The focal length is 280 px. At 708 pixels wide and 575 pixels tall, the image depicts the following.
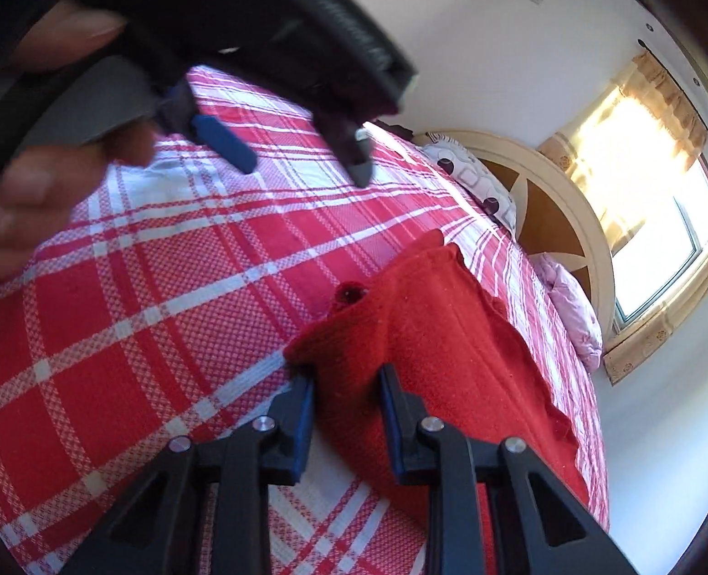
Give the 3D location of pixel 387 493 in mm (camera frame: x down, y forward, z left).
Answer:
(89, 97, -15)

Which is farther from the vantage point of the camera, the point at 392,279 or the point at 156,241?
the point at 392,279

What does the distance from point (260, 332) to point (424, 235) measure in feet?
0.574

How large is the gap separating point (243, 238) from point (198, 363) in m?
0.077

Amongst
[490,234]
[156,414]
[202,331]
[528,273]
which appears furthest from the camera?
[528,273]

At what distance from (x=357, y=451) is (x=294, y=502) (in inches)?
1.33

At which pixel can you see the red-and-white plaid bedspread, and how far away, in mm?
(126,309), 79 mm

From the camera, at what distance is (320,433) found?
102 millimetres

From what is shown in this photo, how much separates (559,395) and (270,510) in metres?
0.528

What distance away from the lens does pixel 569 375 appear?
1.771 feet

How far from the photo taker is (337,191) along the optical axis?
26.4 centimetres

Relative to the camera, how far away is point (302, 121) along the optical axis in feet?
1.096

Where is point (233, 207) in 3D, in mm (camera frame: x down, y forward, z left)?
(-50, 154, 73)

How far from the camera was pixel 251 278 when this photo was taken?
5.16 inches

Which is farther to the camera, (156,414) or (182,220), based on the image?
(182,220)

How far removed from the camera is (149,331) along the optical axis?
82 mm

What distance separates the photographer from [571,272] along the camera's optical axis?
4.186ft

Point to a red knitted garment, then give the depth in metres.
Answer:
(437,332), 0.155 metres

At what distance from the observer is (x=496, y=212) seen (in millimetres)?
1109
